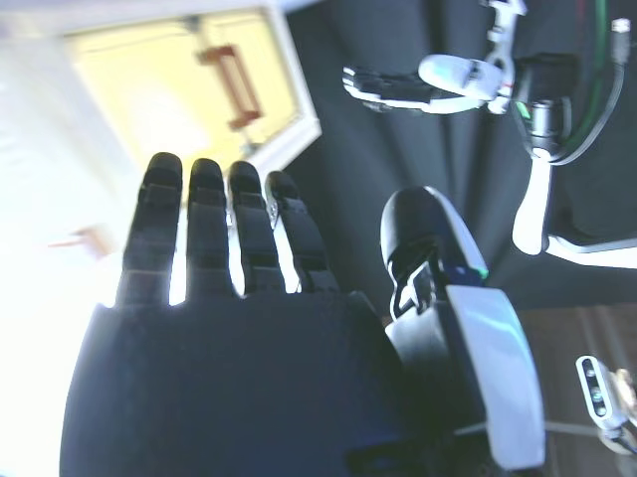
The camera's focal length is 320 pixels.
Estimate depth: the point at (136, 42).
[A] 17.5 centimeters
[B] 11.0 centimeters
[C] 6.9 centimeters
[D] 27.9 centimeters
Answer:
A
Compute the depth of the point at (31, 109) in camera coordinates.
[A] 15.2 centimeters
[B] 10.4 centimeters
[C] 7.1 centimeters
Answer:
A
Along the viewing direction, how far away is the point at (586, 244)?
[A] 242.4 centimeters
[B] 140.3 centimeters
[C] 81.2 centimeters
[D] 47.0 centimeters
Answer:
D
Which has the larger depth value, the point at (350, 15) or the point at (121, 25)?
[A] the point at (350, 15)
[B] the point at (121, 25)
Answer:
A
Could you tell me how far apart the point at (121, 25) and the point at (350, 15) really are?
[A] 123.3 centimeters
[B] 65.3 centimeters
[C] 438.8 centimeters
[D] 232.6 centimeters
Answer:
B
The point at (77, 167) vs the point at (504, 166): is the first one farther from the camera?
[A] Yes
[B] No
Answer:
B
need distance the point at (586, 244) to the point at (136, 42)
[A] 60.5 centimeters
[B] 106.6 centimeters
Answer:
A
